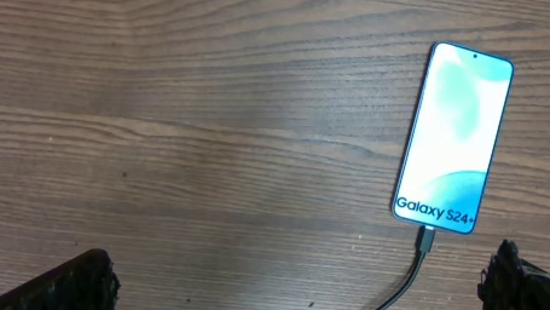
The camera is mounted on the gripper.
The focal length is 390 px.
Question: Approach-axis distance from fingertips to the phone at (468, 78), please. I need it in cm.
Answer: Approx. 25.6 cm.

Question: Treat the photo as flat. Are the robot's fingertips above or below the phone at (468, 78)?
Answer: Below.

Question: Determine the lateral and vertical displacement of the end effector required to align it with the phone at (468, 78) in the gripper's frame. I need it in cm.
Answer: 14.0 cm to the right, 3.4 cm down.

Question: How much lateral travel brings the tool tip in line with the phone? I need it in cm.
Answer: 14.0 cm to the right.

